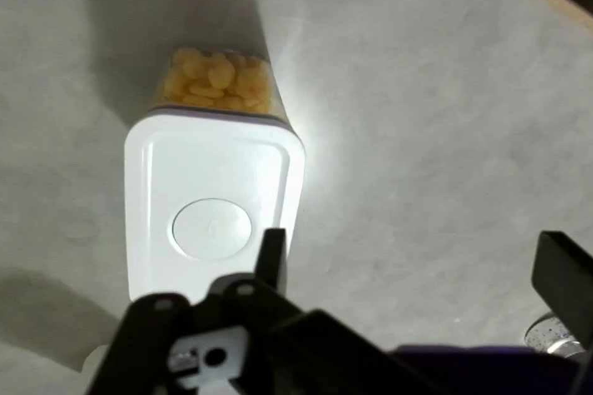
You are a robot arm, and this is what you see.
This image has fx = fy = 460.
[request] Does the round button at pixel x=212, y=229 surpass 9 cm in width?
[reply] no
